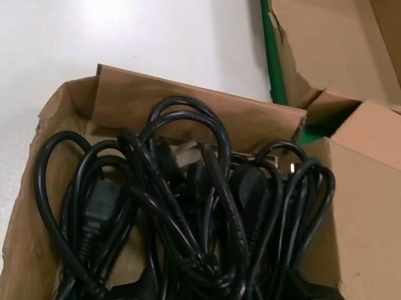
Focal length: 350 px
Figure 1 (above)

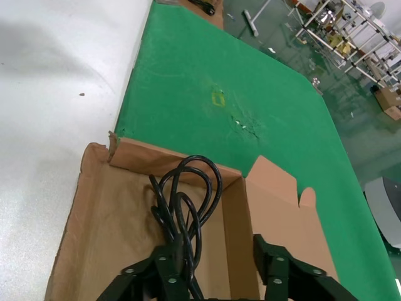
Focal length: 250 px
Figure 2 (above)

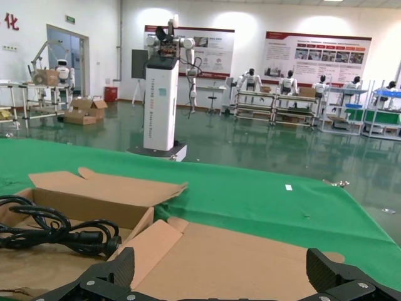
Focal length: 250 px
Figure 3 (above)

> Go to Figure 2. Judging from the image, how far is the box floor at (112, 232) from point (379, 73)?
Around 5477 mm
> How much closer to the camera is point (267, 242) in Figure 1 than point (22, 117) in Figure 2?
67 mm
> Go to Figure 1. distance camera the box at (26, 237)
Around 202 mm
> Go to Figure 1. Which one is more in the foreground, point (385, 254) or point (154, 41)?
Point (385, 254)
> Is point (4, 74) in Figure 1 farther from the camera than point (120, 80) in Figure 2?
No
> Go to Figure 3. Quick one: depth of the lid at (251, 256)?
Around 399 mm
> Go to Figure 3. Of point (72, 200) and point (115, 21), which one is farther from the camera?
Point (115, 21)
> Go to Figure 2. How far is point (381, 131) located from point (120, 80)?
Around 4160 mm
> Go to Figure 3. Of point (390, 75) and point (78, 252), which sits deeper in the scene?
Point (390, 75)
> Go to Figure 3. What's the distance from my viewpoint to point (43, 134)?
Around 3848 mm
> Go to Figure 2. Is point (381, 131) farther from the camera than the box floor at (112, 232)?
Yes
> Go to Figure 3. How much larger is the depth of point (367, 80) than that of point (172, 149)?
Around 3127 mm
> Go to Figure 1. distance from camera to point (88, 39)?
Around 329 mm
